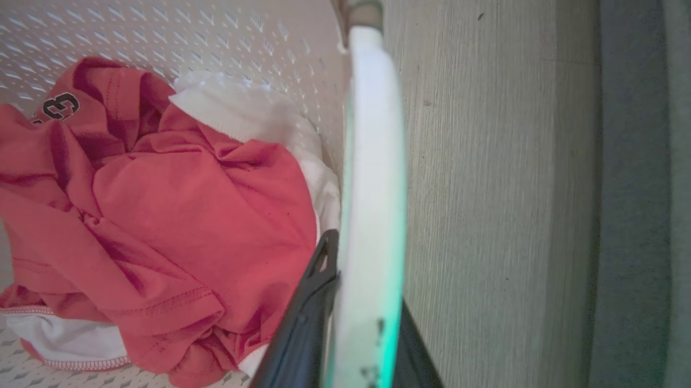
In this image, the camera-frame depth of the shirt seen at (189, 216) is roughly 15.0cm.
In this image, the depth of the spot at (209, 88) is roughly 16.2cm.
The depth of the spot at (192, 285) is 14.8cm.
